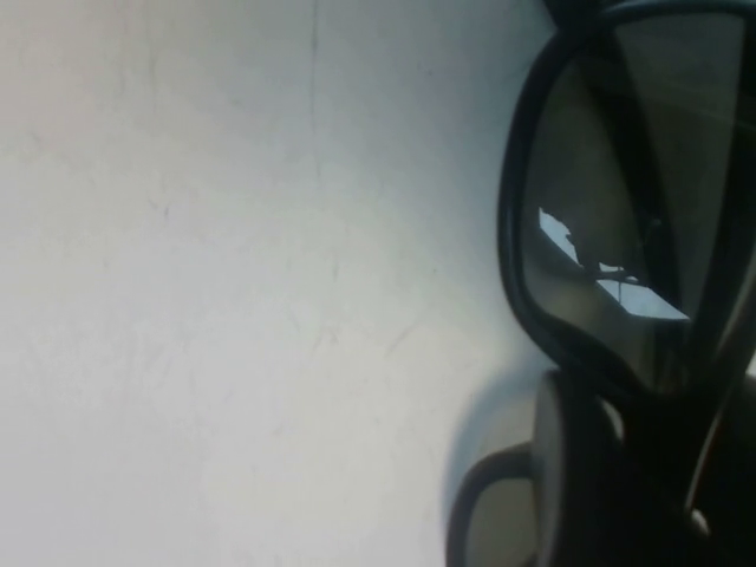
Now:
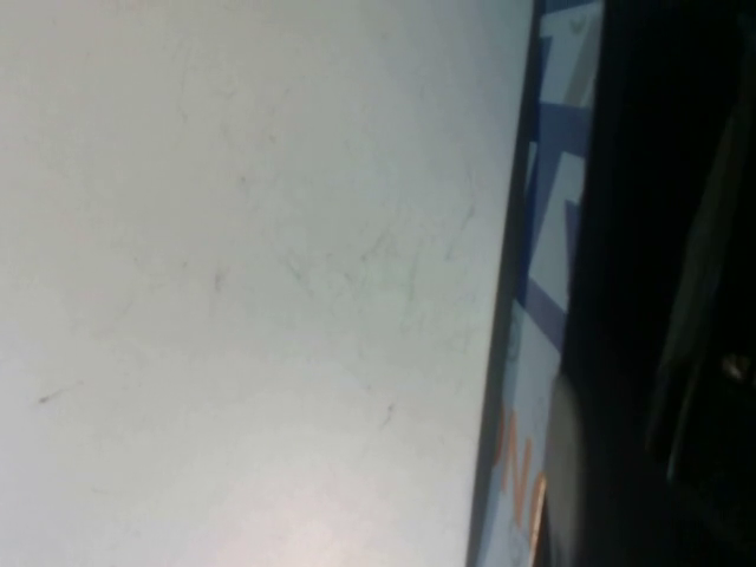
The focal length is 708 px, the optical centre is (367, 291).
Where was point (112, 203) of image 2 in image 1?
out of view
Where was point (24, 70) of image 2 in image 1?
out of view
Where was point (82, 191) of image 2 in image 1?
out of view
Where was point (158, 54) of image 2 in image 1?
out of view
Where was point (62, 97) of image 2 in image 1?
out of view
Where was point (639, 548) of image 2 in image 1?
on the gripper
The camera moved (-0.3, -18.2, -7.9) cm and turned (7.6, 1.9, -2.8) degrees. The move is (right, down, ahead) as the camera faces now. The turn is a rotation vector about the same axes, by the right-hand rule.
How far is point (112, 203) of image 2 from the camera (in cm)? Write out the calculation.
Match in image 1: out of view, so can't triangulate
Depth ≈ 14.3 cm
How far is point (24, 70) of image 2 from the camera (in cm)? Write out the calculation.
Match in image 1: out of view, so can't triangulate
Depth ≈ 13.5 cm
